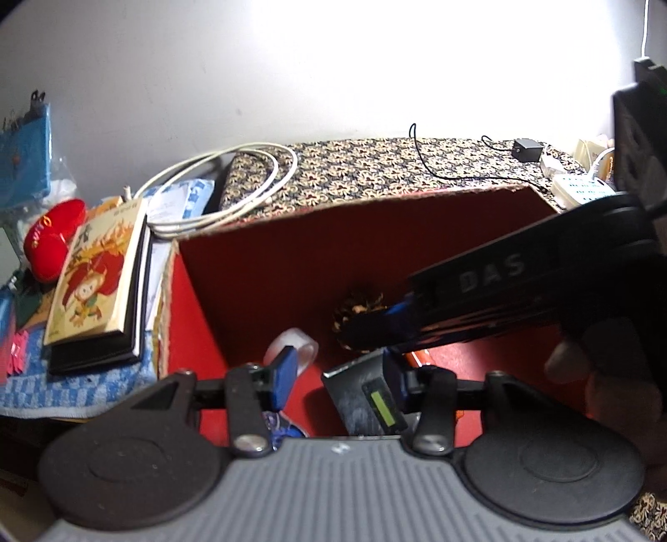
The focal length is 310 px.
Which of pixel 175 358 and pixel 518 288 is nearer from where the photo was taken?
pixel 518 288

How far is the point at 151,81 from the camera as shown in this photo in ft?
1.242

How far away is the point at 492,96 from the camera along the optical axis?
51.1 cm

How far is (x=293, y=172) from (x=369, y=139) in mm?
205

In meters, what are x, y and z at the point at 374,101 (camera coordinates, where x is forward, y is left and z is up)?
(0.502, -0.055, 0.322)

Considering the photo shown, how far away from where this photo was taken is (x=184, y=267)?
177 mm

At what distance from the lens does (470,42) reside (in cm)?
42.5

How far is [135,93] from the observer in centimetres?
38.1

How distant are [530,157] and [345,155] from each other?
381 millimetres

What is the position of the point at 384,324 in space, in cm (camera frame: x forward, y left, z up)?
(13.7, -1.8, -2.1)

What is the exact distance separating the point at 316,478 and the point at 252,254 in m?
0.165

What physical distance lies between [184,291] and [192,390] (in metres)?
0.104

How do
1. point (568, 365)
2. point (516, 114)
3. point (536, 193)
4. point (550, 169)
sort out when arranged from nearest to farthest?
point (568, 365)
point (536, 193)
point (550, 169)
point (516, 114)

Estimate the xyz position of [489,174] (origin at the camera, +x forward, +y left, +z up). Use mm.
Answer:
(478, -251, 178)

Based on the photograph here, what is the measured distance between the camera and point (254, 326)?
23.9 centimetres

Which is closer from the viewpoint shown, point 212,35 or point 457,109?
point 212,35

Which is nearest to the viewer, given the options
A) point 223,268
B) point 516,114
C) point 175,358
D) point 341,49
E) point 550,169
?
point 175,358

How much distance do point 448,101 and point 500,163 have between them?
158 millimetres

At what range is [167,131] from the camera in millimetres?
455

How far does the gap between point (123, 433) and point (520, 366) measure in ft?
0.955

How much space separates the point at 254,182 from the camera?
443mm

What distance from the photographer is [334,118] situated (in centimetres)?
51.6

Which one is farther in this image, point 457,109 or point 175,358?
point 457,109
